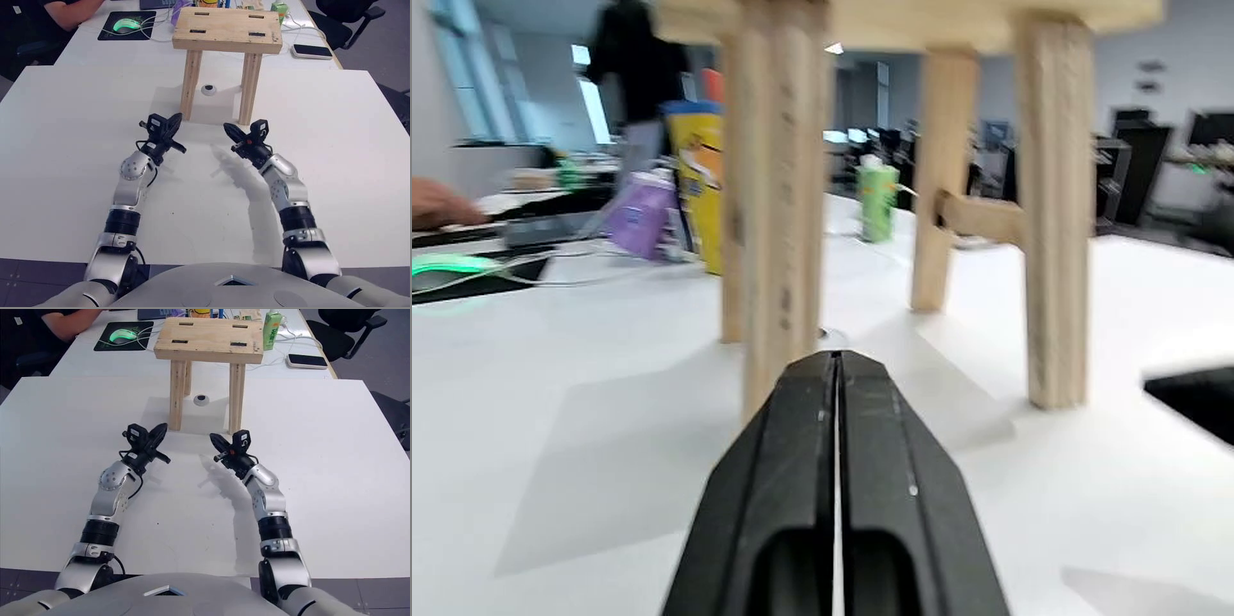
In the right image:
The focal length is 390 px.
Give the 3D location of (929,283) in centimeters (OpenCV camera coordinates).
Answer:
(9.9, -5.3, 39.2)

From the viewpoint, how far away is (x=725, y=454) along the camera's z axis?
0.216ft

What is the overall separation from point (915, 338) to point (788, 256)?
20.7 cm

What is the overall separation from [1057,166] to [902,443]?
0.208m

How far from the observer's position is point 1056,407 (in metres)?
0.252

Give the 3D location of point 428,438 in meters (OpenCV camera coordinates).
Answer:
(-0.247, 0.063, 0.236)

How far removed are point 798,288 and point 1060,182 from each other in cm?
15.3

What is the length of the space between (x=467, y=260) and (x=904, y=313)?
589 mm

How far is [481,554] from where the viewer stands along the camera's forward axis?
16.5 cm

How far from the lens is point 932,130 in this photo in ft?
1.033

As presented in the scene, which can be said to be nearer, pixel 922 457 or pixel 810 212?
pixel 922 457

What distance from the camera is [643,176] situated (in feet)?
1.871

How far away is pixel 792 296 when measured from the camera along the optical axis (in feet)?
0.592

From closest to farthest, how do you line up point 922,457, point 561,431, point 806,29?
point 922,457
point 806,29
point 561,431

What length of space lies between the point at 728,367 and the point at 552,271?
1.427 feet

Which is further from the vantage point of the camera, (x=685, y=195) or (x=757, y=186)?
(x=685, y=195)

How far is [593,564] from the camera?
163mm

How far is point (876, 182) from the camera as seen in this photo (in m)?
0.662

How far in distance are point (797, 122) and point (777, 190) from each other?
0.091 feet

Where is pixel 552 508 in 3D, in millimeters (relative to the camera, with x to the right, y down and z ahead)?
(-135, 84, 189)

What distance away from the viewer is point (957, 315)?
395 millimetres

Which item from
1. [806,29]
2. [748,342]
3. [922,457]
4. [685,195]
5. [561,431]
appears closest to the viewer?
[922,457]

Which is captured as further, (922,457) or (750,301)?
(750,301)
